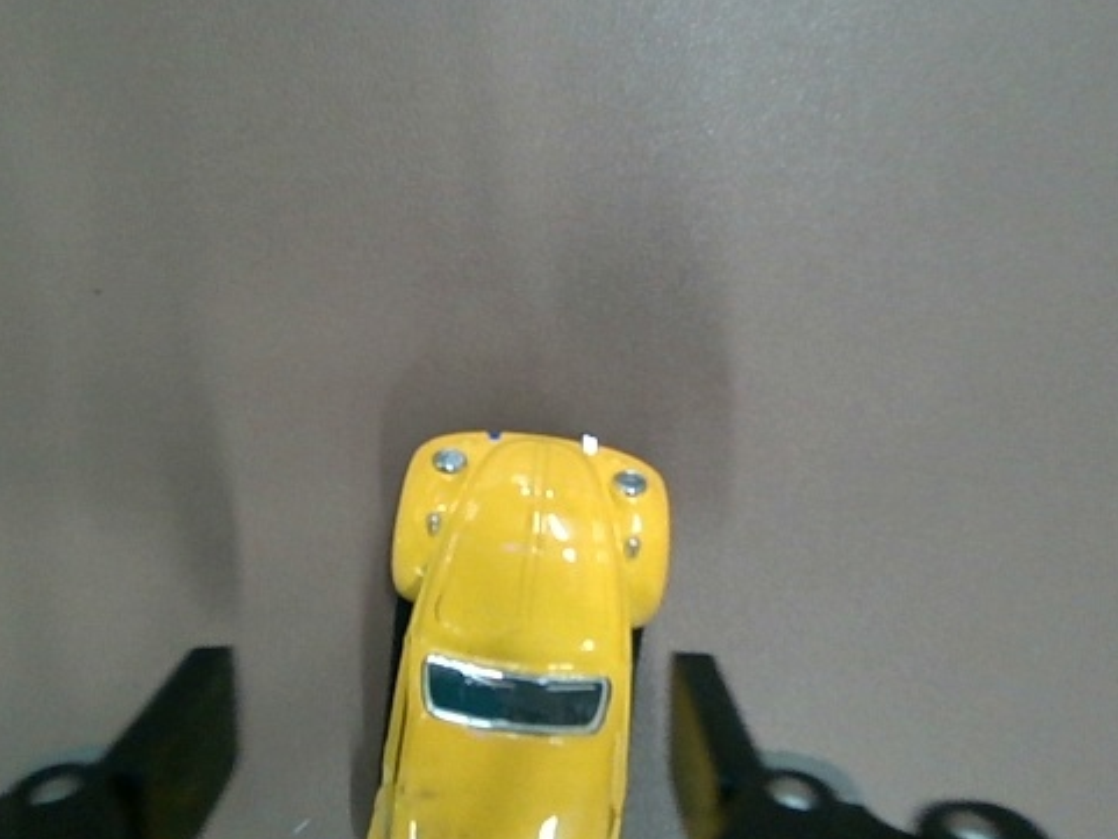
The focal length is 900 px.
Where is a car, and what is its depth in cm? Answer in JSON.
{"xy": [449, 693], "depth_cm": 13.3}
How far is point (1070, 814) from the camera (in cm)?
17.7
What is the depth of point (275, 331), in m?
0.17
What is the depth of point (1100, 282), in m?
0.17
